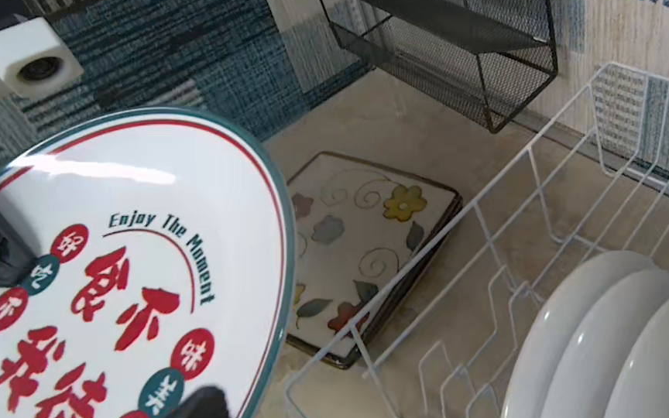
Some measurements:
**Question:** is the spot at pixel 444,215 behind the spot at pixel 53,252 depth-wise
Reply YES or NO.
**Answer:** YES

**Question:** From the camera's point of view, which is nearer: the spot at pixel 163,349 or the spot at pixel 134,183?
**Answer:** The spot at pixel 163,349 is closest.

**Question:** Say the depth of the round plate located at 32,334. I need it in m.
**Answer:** Roughly 0.29 meters.

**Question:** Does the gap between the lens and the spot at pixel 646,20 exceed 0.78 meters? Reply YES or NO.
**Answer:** NO

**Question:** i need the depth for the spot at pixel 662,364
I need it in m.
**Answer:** I'd estimate 0.26 meters.

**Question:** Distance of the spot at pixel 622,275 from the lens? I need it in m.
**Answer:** 0.30 meters from the camera.

